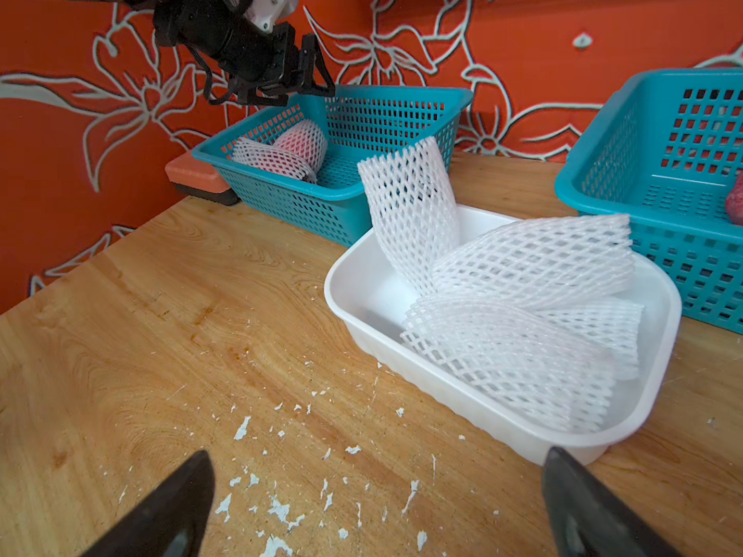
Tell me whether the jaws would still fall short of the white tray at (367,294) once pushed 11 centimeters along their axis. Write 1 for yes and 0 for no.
1

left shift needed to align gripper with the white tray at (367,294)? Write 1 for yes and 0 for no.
1

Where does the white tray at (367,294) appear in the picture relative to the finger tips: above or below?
above

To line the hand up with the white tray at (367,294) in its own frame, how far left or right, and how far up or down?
1.5 centimeters to the left; 9.5 centimeters down

